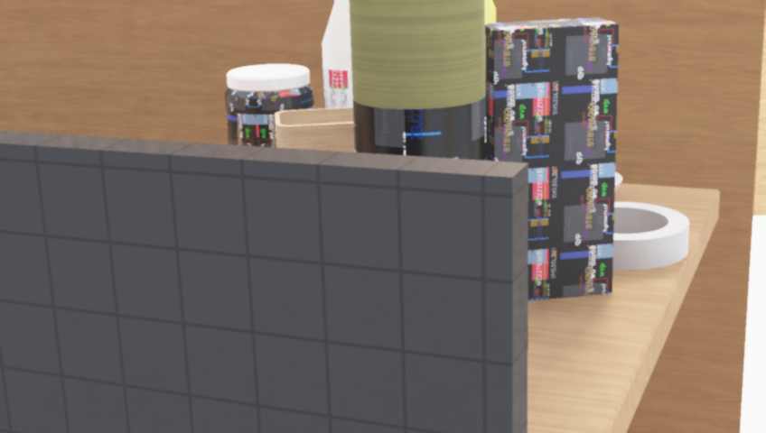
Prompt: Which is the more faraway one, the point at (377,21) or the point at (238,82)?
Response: the point at (238,82)

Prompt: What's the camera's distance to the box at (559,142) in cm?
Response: approx. 81.3 centimeters

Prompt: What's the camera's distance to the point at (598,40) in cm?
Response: approx. 79.8 centimeters

